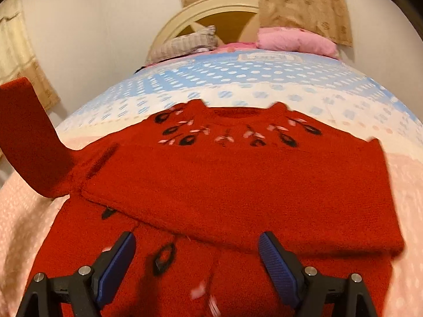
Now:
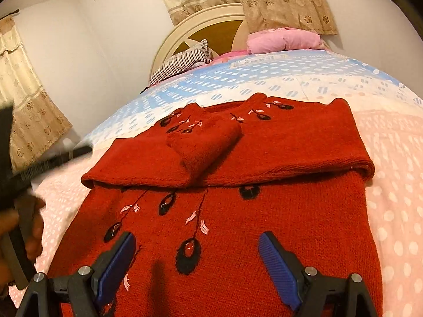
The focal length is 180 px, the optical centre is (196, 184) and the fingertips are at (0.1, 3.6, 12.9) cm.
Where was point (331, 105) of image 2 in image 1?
[366, 144]
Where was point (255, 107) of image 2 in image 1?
[276, 121]
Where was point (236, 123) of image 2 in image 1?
[254, 142]
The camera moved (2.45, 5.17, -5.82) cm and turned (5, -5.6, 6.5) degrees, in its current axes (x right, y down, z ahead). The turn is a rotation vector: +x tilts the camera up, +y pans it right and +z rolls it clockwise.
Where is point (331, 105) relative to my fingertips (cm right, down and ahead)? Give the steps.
In image 1: (366, 144)
Lens distortion: too large to triangulate
Estimated depth: about 18.6 cm
Right of the camera: about 19.6 cm
Down from the camera: about -11.5 cm
From the fingertips = (right, down, depth) - fingertips = (19.6, -11.5, 18.6) - (0.1, 3.6, 12.9) = (19.5, -15.1, 5.7) cm
Between the fingers? no
